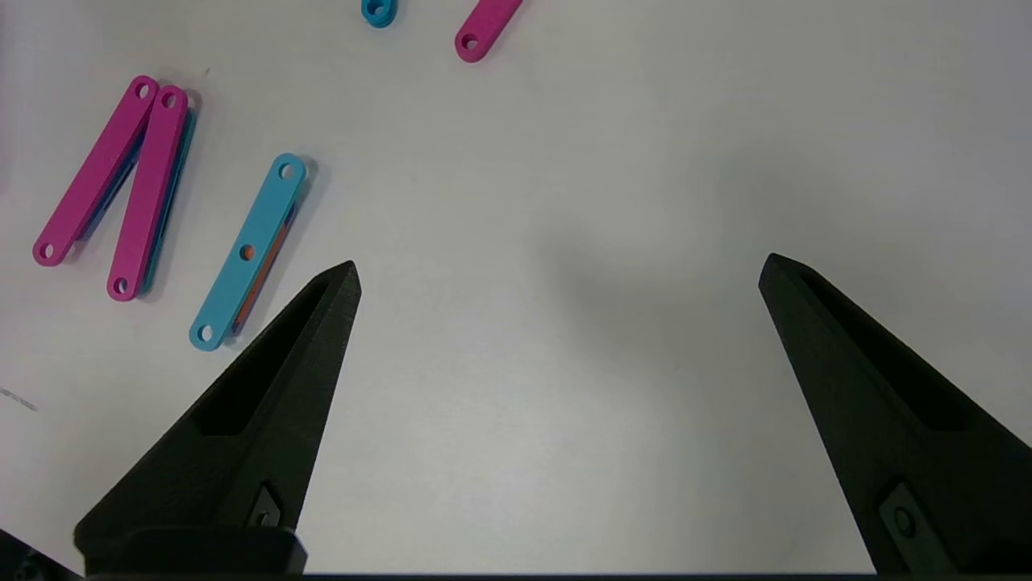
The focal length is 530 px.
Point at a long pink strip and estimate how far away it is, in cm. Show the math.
Location: (113, 148)
Opposite edges: (42, 265), (153, 80)
Size in pixels = √((153 - 42)² + (265 - 80)²) = 216 px
Real size ≈ 12.8 cm
Depth = focal length × real size / size in pixels = 530 × 12.8 / 216 = 31.4 cm
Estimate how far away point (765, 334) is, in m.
0.252
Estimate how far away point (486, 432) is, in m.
0.268
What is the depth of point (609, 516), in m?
0.254
